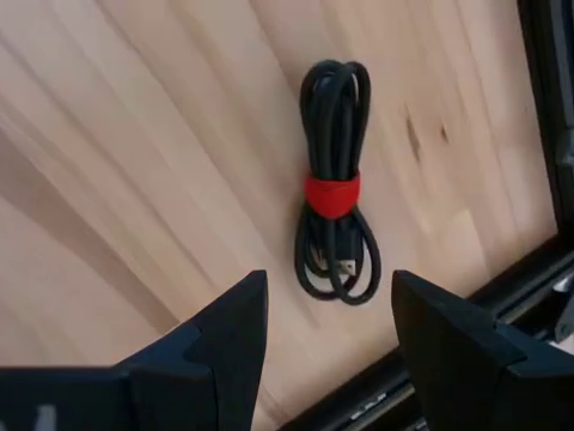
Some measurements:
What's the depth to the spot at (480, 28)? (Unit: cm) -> ~21.0 cm
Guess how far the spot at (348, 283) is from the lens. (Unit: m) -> ~0.222 m
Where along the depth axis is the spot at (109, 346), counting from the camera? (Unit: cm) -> ~20.8 cm
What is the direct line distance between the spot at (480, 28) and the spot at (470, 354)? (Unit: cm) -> ~20.5 cm
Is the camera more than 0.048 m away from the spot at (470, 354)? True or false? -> true
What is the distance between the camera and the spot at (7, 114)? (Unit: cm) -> ~16.1 cm
